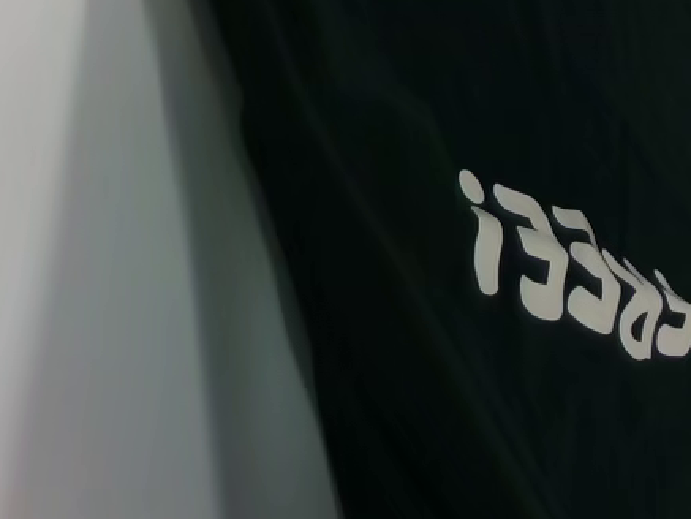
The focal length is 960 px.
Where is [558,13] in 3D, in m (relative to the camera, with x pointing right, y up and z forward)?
(0.099, 0.115, 0.449)

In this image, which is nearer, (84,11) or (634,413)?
(84,11)

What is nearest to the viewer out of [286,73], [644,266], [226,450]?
[226,450]

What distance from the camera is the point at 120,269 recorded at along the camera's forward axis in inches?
8.35

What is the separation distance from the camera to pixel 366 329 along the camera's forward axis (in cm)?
24.2

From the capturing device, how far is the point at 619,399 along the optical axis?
365 millimetres

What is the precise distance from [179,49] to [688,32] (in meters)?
0.44

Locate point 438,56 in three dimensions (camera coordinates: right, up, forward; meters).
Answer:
(0.034, 0.074, 0.350)

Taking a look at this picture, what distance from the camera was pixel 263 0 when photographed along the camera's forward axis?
0.26 meters

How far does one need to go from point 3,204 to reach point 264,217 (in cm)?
7.5

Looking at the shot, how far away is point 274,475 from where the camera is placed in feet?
0.74

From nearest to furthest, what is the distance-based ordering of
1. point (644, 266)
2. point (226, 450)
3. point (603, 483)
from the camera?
1. point (226, 450)
2. point (603, 483)
3. point (644, 266)

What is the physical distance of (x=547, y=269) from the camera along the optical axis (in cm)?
34.6

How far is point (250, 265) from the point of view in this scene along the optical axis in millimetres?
244

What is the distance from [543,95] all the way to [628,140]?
0.258 feet

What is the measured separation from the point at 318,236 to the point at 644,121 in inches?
11.63

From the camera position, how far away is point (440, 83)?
34.5 centimetres

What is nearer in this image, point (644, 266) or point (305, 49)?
point (305, 49)

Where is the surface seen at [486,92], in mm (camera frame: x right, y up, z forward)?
(54, 64, 371)

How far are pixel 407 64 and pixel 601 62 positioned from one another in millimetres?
179

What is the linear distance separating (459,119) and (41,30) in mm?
169

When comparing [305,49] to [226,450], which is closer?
[226,450]

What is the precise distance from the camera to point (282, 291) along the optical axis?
0.25 metres
